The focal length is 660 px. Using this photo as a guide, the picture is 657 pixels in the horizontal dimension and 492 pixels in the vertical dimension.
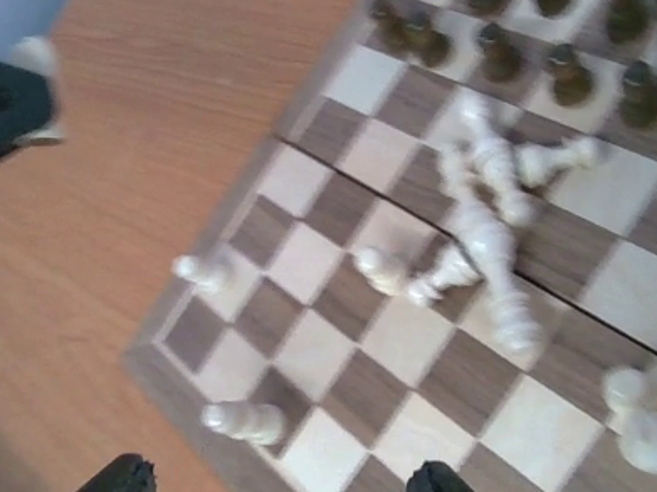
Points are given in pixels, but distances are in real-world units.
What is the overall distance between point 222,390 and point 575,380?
151 mm

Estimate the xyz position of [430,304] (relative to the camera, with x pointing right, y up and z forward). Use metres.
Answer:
(0.040, -0.023, 0.263)

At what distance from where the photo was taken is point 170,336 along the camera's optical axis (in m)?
0.324

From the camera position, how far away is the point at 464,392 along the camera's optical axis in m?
0.246

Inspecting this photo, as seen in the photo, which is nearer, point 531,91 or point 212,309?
point 531,91

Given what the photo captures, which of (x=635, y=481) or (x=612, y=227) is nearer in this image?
(x=635, y=481)

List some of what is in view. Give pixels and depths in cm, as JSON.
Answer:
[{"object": "board", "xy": [321, 348], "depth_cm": 28.1}]

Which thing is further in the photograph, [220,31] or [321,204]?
[220,31]

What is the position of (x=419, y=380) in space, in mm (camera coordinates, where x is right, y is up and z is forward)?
(35, -52, 256)

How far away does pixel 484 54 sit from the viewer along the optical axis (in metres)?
0.269

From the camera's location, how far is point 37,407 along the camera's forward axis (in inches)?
15.36

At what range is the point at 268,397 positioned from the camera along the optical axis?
0.939 ft

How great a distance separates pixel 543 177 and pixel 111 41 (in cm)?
35.1

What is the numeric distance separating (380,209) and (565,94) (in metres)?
0.085

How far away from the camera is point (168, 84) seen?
42.7 centimetres

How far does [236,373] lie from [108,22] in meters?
0.319

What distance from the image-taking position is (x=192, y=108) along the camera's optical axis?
16.07 inches

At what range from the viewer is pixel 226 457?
287 millimetres
